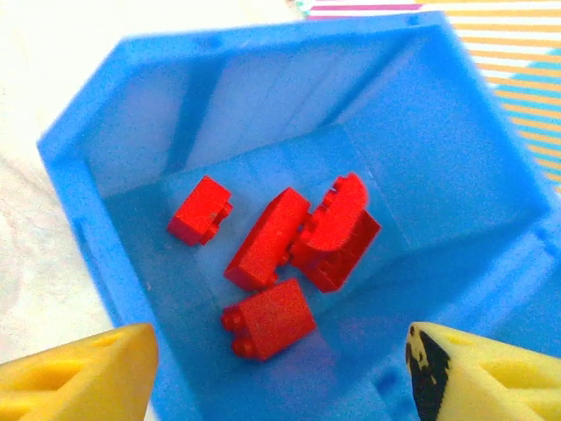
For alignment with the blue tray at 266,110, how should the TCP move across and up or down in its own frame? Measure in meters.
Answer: You'd move 0.008 meters left and 0.037 meters up.
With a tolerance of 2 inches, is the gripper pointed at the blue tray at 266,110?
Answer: yes
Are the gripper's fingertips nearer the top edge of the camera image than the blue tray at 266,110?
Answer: No.
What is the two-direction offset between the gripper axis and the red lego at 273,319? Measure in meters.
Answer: It's 0.003 meters left and 0.063 meters down.
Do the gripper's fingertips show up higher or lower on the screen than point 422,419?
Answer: The gripper's fingertips are higher in the 2D image.
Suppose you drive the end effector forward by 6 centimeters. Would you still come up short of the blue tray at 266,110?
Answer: yes
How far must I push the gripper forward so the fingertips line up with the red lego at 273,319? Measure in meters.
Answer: Around 0.074 meters to go.
